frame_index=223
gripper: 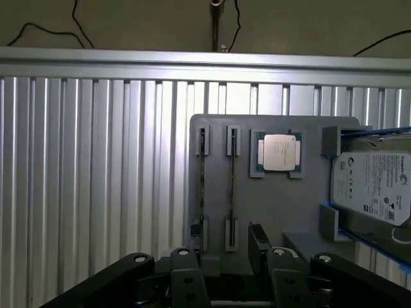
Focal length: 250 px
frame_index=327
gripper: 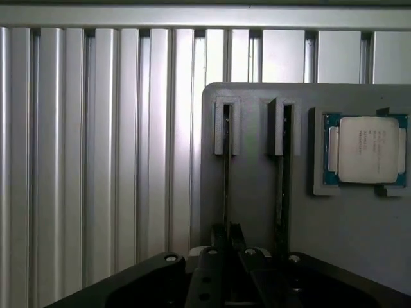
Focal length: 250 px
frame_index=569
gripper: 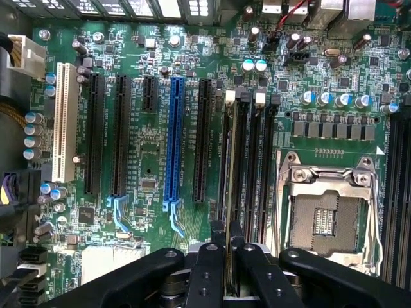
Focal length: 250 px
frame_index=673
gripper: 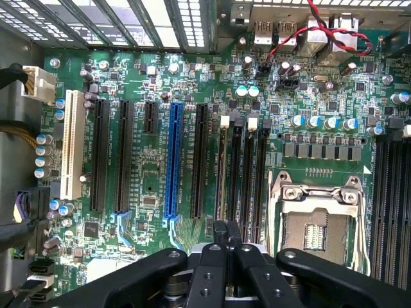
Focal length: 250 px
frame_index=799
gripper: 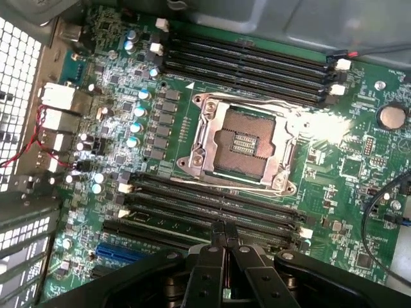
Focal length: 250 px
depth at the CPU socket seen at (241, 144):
21.4cm.
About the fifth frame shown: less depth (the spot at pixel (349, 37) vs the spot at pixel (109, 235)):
The spot at pixel (349, 37).
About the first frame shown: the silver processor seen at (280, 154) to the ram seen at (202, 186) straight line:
10.0cm.
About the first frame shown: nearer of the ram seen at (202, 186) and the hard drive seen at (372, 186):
The hard drive.
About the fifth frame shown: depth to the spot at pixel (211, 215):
21.2cm.
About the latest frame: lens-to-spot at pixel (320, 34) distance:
18.9cm.
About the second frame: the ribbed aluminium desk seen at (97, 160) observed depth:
18.4cm.
